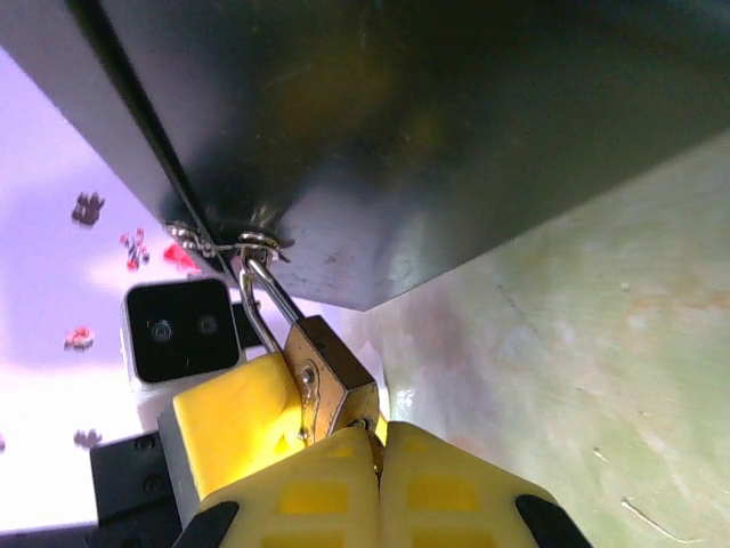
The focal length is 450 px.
### I need the actual distance from the key at (375,441) to the spot at (48,460), not the on-screen one.
A) 1.750 meters
B) 0.835 meters
B)

### I need the actual distance from the spot at (533,274) to the small brass padlock at (327,386), not the on-screen one.
A) 0.110 meters
B) 0.301 meters
C) 0.182 meters
A)

### I need the actual distance from the spot at (597,421) to the spot at (560,307), not the on-screen one.
A) 0.039 meters
B) 0.005 meters
C) 0.020 meters
D) 0.011 meters
A)

### I need the actual distance from the spot at (335,450) to the spot at (655,362), not the on-screen one.
A) 0.154 meters
B) 0.257 meters
C) 0.092 meters
C)

